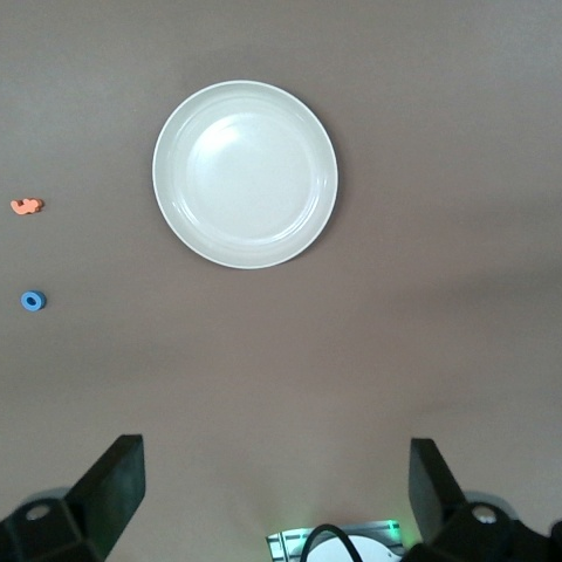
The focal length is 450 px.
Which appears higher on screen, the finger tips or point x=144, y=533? The finger tips
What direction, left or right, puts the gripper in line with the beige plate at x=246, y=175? Left
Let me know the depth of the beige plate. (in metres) Roughly 0.50 m
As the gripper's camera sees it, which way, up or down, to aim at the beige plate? Up
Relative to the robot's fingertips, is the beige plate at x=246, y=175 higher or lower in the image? Higher
